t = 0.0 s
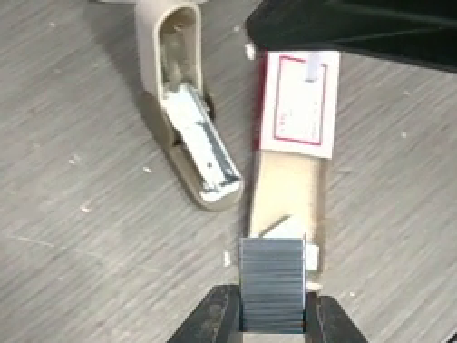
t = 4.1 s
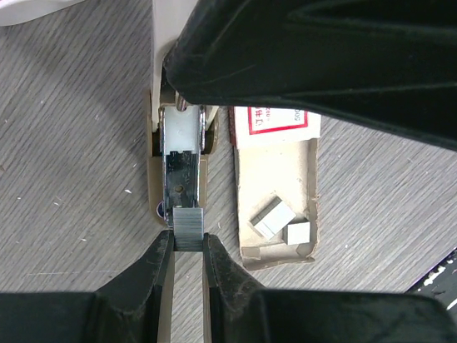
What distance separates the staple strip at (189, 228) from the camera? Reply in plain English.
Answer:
The staple strip at (189, 228) sits 13.4 cm from the camera.
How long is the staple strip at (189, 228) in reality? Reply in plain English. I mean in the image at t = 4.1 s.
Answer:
The overall length of the staple strip at (189, 228) works out to 1.8 cm.
